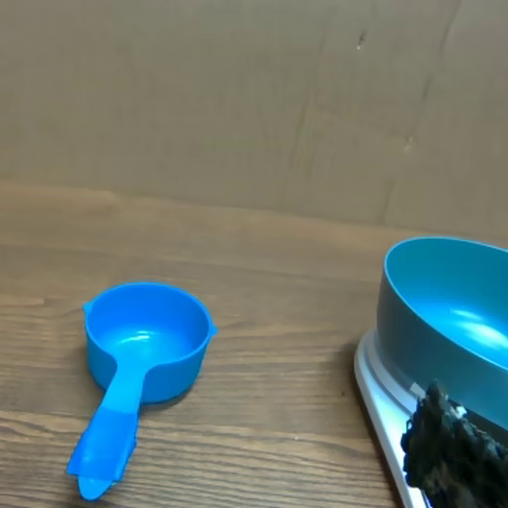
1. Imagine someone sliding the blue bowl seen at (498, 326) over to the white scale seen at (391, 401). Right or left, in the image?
Left
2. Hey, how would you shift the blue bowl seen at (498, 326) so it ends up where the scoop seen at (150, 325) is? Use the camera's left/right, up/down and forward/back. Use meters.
Left 0.281 m / up 0.003 m / back 0.007 m
